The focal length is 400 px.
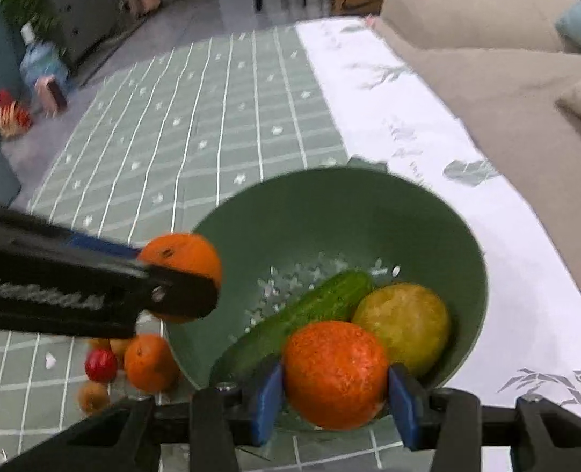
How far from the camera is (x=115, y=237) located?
0.41 metres

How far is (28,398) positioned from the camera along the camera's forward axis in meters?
0.29

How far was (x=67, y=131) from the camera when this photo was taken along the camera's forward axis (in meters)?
1.75

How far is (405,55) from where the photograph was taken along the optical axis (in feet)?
2.16

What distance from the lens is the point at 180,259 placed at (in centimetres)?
17.0

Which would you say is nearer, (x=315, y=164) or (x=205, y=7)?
(x=315, y=164)

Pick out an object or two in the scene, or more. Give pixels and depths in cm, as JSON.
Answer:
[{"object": "mandarin", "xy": [335, 374], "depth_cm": 11.4}]

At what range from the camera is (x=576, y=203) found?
33.6 cm

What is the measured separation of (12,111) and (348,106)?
2239 millimetres

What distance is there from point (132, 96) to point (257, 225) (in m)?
0.56

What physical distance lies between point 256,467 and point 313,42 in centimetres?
75.5

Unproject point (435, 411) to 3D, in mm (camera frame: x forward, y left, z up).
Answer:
(86, -35, -42)

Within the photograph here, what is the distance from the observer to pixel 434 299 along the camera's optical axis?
228mm

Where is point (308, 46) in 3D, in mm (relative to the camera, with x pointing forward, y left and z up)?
(730, -27, 372)

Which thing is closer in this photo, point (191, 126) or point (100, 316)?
point (100, 316)

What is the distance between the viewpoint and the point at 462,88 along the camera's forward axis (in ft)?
1.75

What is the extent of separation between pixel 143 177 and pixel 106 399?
0.974 feet

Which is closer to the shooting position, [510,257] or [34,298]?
[34,298]
